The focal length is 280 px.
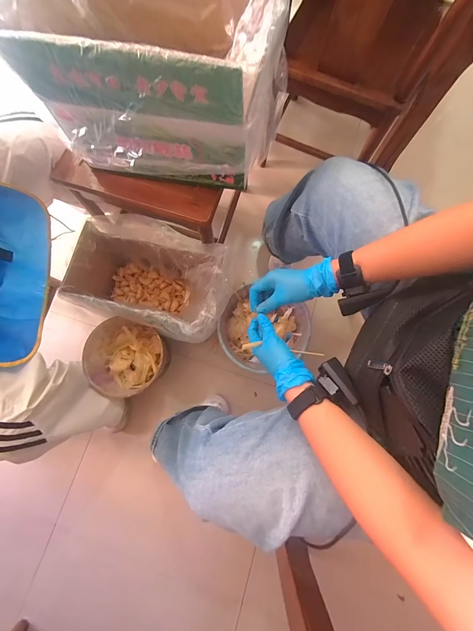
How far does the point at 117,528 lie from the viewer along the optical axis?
82.2 cm

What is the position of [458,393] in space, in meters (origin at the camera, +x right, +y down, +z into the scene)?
(0.200, 0.068, 0.264)

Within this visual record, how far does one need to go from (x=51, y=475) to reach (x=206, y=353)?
0.581m

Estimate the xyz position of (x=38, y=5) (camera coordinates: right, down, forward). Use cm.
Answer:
(-31.2, -48.9, 38.1)

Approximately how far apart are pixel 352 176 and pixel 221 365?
0.649 metres

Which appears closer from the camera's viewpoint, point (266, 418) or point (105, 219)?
point (266, 418)

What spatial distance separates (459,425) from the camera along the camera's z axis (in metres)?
0.256

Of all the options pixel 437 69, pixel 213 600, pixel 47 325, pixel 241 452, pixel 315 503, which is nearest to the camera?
pixel 315 503

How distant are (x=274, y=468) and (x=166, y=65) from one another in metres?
0.567

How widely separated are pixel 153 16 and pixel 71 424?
0.806 metres

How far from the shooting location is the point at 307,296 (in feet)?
1.503

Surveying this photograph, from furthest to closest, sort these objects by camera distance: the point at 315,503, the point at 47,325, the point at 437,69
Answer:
the point at 47,325 → the point at 437,69 → the point at 315,503

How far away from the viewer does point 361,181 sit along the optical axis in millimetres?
471

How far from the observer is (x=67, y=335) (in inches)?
35.52

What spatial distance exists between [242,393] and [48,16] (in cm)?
94.0

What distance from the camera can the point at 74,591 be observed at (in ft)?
2.568

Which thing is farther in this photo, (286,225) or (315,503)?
(286,225)

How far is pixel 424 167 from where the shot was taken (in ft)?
3.504

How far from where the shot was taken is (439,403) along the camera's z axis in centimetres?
31.7

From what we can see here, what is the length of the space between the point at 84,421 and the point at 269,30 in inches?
30.91

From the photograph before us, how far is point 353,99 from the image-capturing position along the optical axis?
65.0 cm

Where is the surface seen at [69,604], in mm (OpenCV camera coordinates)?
(-437, 743, 775)

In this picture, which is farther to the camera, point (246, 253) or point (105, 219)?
point (246, 253)
